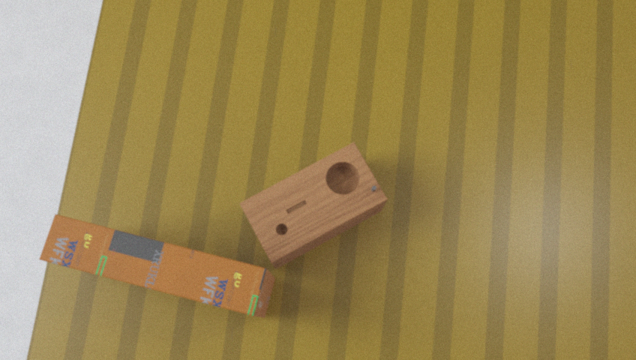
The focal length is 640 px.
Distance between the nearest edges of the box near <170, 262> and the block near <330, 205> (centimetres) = 0.9
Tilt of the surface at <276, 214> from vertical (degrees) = 90
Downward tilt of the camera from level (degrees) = 77
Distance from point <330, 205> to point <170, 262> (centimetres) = 15.6
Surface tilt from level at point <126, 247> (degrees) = 0
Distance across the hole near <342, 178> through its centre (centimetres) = 3.2
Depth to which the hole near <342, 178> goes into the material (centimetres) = 1.9
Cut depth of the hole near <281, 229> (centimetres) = 1.0
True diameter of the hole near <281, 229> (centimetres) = 1.1
